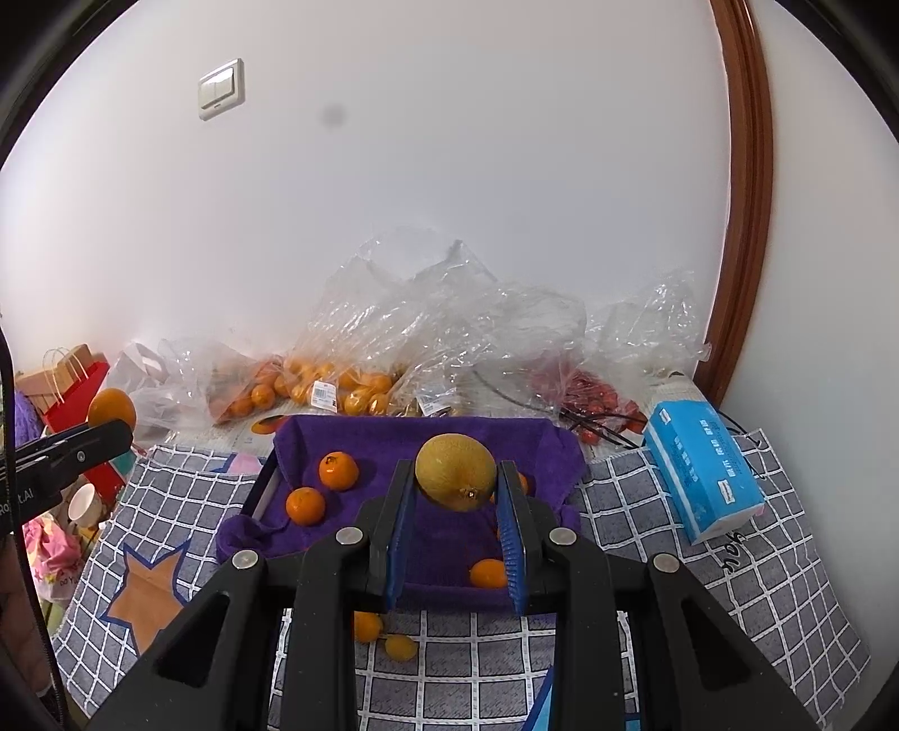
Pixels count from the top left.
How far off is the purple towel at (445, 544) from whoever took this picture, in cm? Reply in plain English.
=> Maybe 30.0 cm.
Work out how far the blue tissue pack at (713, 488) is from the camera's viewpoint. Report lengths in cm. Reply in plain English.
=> Estimated at 24.8 cm.
